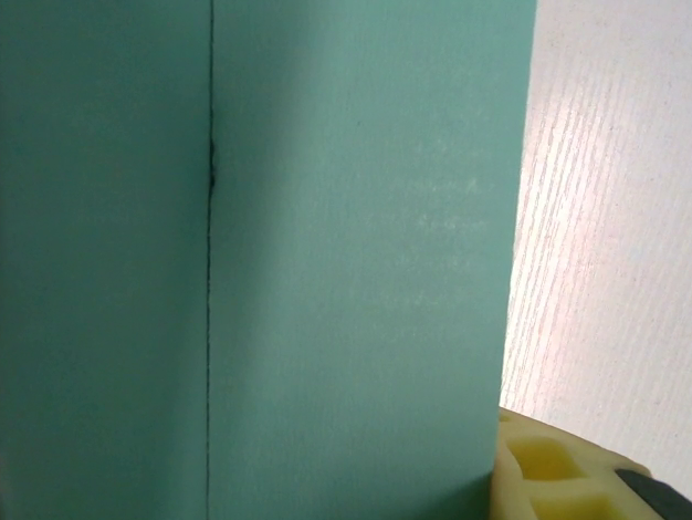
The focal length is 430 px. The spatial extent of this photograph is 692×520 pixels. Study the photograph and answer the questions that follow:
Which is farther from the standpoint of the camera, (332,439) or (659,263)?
(659,263)

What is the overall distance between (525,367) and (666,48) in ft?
0.42

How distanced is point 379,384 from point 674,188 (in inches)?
6.45

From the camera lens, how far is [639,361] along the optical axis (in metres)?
0.17

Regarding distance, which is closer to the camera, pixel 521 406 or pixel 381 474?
pixel 381 474

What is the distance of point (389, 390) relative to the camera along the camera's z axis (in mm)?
61

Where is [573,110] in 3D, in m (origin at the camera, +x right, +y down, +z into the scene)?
(0.083, -0.055, 0.158)

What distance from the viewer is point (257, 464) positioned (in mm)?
59

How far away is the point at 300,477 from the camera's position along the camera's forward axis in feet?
0.20

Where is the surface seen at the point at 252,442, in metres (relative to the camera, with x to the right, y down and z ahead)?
(-0.013, 0.025, 0.059)

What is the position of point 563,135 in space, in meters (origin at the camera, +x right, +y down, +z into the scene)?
(0.080, -0.046, 0.159)

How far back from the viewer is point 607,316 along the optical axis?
16.7 centimetres

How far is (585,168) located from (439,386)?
0.14 meters

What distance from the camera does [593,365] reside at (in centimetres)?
16.8

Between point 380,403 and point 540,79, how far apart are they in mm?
144

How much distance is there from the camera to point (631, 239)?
0.16 m

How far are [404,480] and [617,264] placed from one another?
5.61 inches

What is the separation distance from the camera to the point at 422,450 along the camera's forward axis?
0.06 metres

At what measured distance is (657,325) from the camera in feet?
0.55
